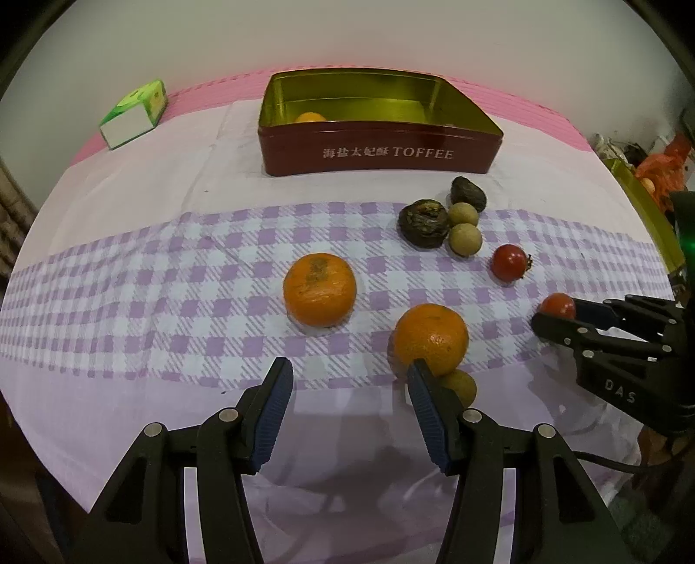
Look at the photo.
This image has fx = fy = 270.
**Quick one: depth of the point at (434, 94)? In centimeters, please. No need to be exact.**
Somewhere near 29 centimeters.

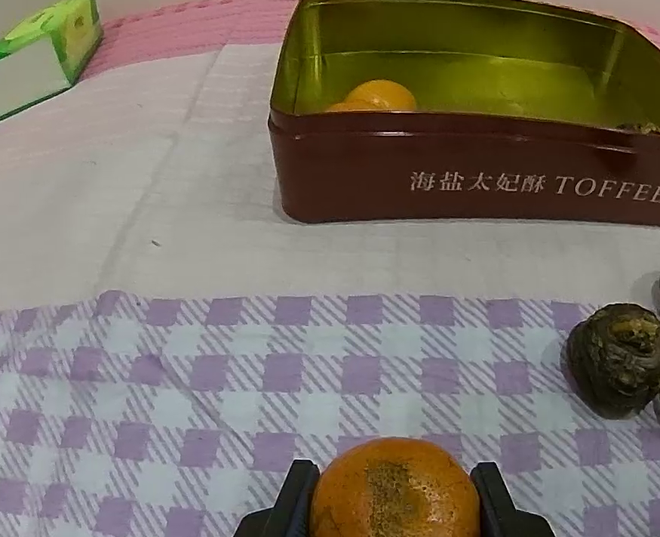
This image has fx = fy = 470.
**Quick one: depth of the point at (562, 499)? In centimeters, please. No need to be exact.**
Somewhere near 11 centimeters.

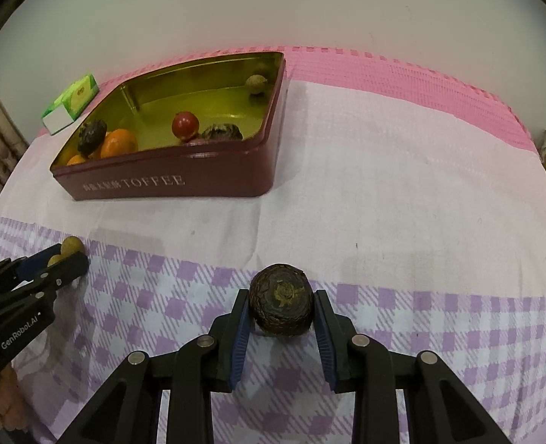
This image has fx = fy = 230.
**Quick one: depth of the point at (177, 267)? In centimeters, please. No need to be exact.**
Somewhere near 15 centimeters.

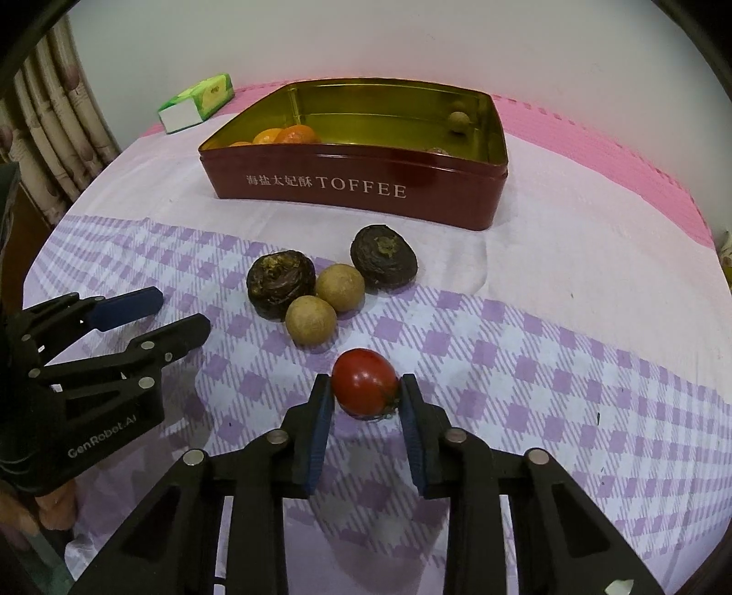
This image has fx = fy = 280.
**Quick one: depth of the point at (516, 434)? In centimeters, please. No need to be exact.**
Somewhere near 11 centimeters.

